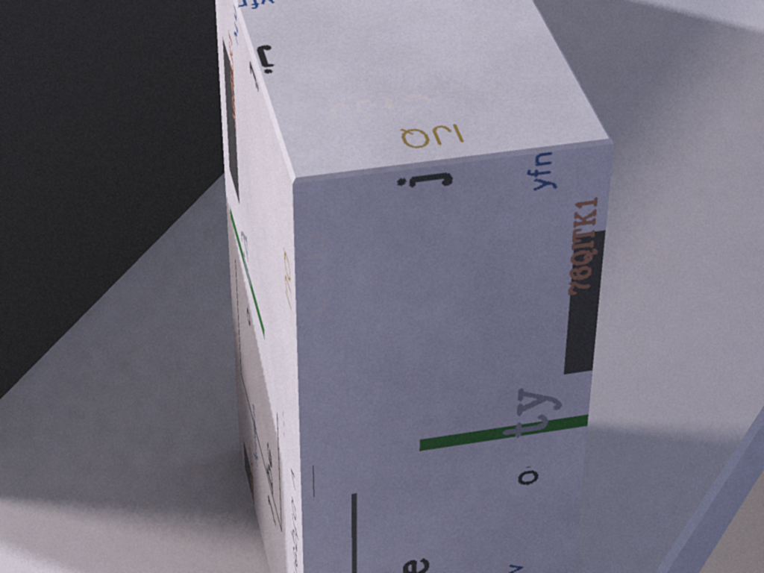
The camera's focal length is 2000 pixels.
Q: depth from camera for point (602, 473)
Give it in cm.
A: 54.2 cm.
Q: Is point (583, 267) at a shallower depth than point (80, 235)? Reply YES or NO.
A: YES.
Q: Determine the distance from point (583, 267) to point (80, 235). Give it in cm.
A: 21.5 cm.
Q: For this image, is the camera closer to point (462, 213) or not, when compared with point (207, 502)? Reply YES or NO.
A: YES.
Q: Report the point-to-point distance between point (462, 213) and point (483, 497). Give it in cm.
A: 7.9 cm.
